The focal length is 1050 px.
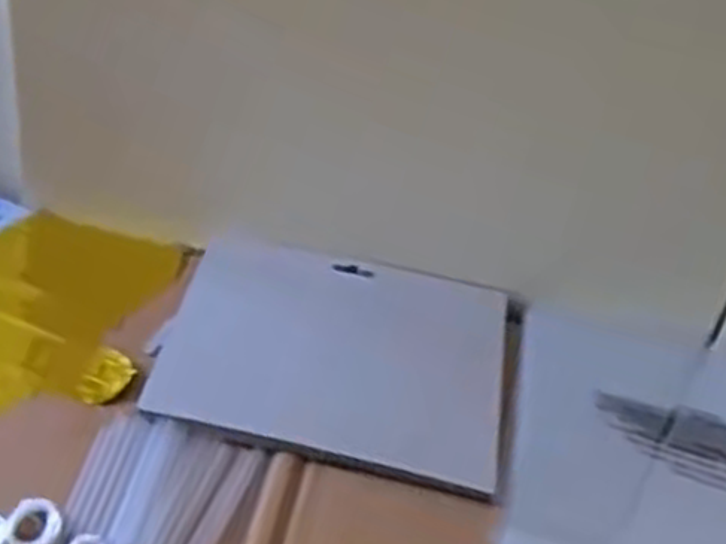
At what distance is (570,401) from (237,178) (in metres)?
0.257

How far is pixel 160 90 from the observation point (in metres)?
0.674

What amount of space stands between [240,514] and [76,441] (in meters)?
0.096

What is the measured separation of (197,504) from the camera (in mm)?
538

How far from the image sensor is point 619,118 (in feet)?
2.327

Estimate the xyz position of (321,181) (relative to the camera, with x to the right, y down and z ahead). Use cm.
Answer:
(-2.9, -6.2, 72.1)

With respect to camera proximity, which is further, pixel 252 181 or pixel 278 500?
pixel 252 181

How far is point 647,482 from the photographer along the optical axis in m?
0.603

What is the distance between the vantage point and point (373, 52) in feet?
2.294

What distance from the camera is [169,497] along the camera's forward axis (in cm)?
53.5

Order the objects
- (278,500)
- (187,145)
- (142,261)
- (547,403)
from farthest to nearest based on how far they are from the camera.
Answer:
(142,261) → (187,145) → (547,403) → (278,500)

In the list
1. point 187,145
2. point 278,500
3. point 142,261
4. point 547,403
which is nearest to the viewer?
point 278,500

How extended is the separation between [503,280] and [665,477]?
184 mm

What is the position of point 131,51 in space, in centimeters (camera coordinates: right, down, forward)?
(-14.8, -14.1, 65.6)

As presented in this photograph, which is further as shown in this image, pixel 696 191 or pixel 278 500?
pixel 696 191

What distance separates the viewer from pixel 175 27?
0.661 metres

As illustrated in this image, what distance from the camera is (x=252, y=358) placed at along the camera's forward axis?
24.61 inches

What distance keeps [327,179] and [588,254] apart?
180 millimetres

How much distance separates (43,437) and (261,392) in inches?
5.02

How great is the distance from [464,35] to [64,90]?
26.4 centimetres

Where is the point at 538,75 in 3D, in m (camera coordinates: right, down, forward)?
(0.114, -0.130, 0.709)

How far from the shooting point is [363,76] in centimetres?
70.4

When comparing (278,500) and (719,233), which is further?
(719,233)
